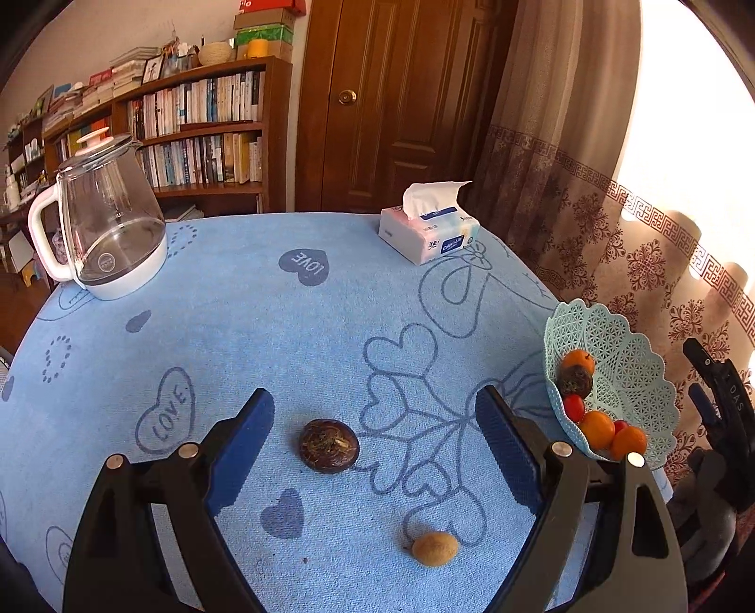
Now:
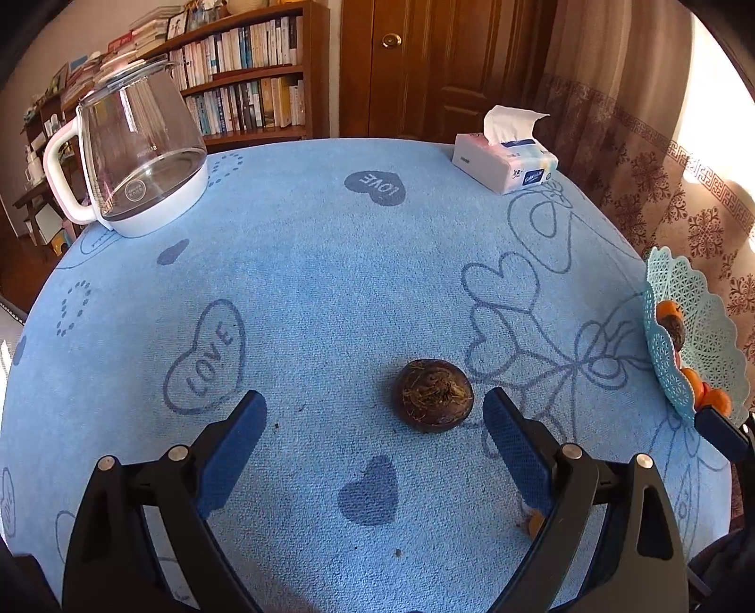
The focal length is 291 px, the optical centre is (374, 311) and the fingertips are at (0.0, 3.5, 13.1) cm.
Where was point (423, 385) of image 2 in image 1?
[317, 439]
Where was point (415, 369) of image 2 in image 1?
[312, 426]
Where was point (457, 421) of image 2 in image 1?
[347, 466]
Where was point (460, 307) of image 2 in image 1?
[359, 376]
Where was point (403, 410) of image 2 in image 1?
[303, 456]
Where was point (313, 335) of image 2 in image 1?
[243, 399]
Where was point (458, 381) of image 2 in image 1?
[345, 436]
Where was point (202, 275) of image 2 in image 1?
[161, 345]
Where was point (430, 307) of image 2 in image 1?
[334, 376]
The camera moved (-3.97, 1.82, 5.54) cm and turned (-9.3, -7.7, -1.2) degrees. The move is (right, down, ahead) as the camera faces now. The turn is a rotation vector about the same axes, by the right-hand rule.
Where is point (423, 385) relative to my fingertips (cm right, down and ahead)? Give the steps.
In image 1: (317, 439)
Lens distortion: too large to triangulate
Depth by eye ≈ 14.0 cm
Right of the camera = (x − centre x) × depth / focal length = (423 − 374) × 14.0 / 291 = 2.4 cm
Down from the camera = (y − centre y) × depth / focal length = (385 − 311) × 14.0 / 291 = 3.6 cm
From the fingertips = (right, down, depth) − fingertips = (2.4, 3.6, 14.0) − (0.0, 3.5, 13.1) = (2.4, 0.1, 0.9) cm
Between the fingers? maybe
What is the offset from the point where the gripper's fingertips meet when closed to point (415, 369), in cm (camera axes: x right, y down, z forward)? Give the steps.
In image 1: (312, 426)
Lens distortion: too large to triangulate
Depth by eye ≈ 14.9 cm
Right of the camera = (x − centre x) × depth / focal length = (415 − 374) × 14.9 / 291 = 2.1 cm
Down from the camera = (y − centre y) × depth / focal length = (369 − 311) × 14.9 / 291 = 3.0 cm
From the fingertips = (right, down, depth) − fingertips = (2.1, 3.0, 14.9) − (0.0, 3.5, 13.1) = (2.1, -0.5, 1.8) cm
Between the fingers? no
